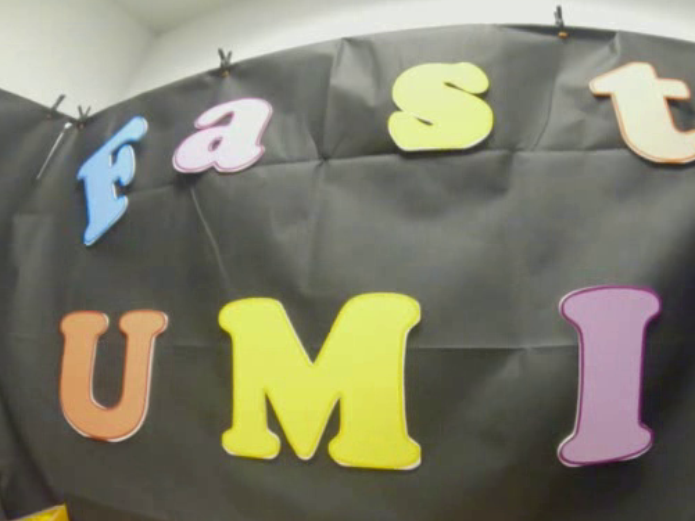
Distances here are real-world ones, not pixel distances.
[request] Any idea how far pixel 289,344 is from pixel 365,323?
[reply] Around 5.2 inches.
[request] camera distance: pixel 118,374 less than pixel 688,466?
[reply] Nope.
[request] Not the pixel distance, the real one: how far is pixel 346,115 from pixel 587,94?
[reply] Around 19.9 inches.
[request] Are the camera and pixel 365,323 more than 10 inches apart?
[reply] Yep.
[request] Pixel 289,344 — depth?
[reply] Around 28.1 inches.
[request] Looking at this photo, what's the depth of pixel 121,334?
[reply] Around 31.9 inches.
